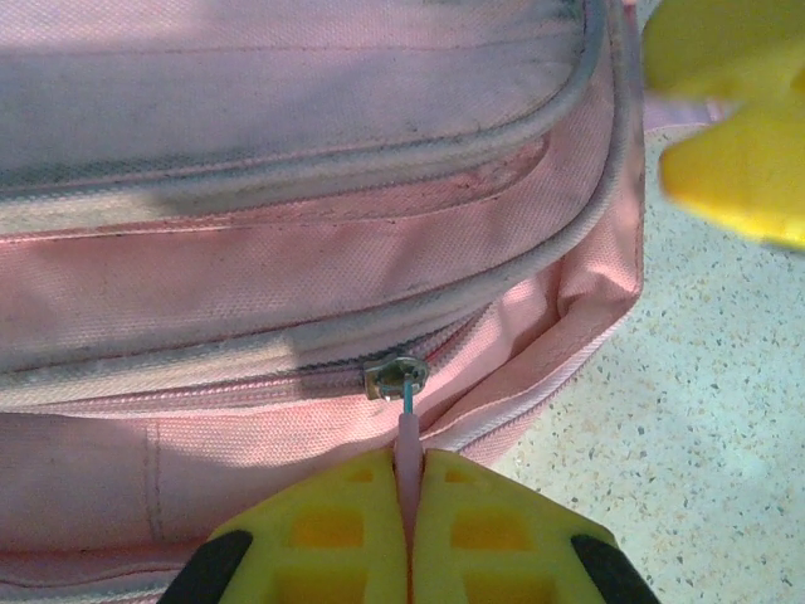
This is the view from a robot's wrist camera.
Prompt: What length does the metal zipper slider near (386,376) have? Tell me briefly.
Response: around 0.013m

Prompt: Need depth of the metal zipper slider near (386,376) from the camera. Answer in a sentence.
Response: Its depth is about 0.103m.

